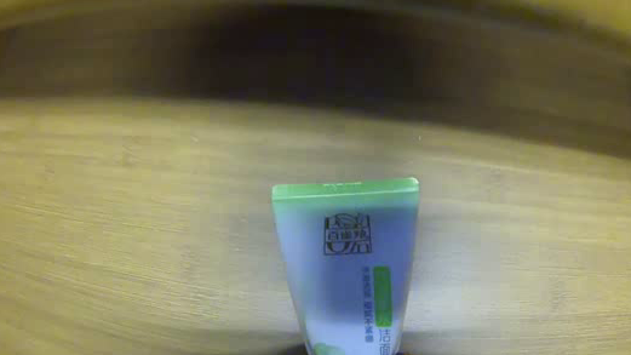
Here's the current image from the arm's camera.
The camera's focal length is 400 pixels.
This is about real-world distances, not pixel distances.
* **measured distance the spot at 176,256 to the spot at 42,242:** 77 millimetres
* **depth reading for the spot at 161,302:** 160 millimetres
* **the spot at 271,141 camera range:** 161 millimetres
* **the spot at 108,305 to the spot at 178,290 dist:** 40 millimetres
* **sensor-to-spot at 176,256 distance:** 161 millimetres
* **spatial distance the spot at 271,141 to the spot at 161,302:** 95 millimetres
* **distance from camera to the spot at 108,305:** 160 millimetres
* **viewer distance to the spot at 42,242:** 161 millimetres
